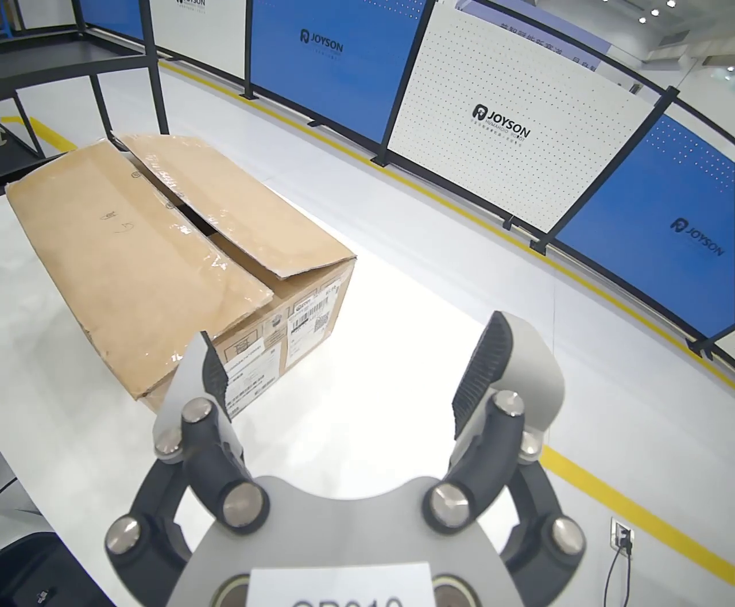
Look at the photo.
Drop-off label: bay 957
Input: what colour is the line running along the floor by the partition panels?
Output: The floor line is yellow.
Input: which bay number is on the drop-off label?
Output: The drop-off label says bay 957.
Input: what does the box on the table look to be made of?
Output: Corrugated cardboard
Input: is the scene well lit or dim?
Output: It's brightly lit, with the white tabletop looking washed out.
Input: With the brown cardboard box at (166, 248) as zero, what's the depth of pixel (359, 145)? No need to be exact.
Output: 7 ft
